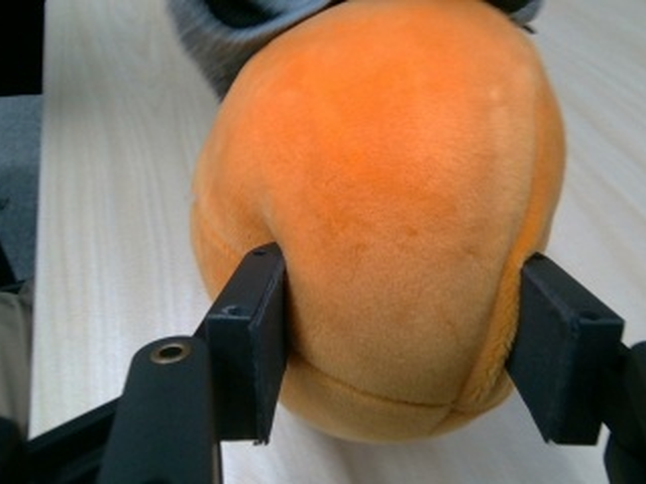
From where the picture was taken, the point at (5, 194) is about 120 cm away.
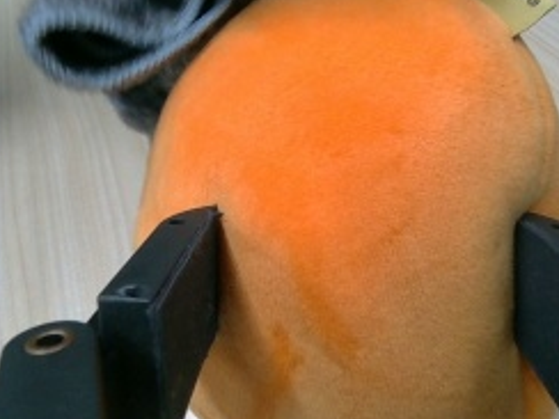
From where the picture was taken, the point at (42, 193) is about 25 cm away.
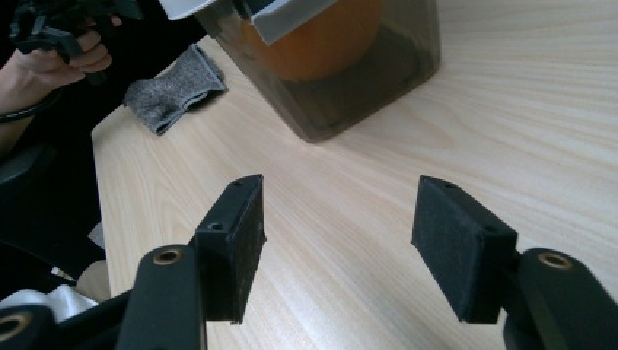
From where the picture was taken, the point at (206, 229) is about 7 cm away.
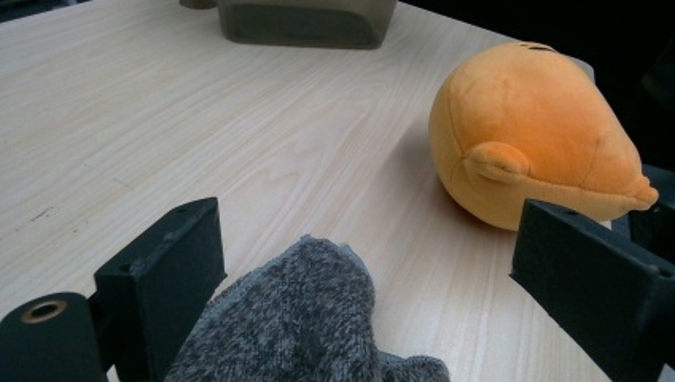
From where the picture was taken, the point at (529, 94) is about 19 cm away.
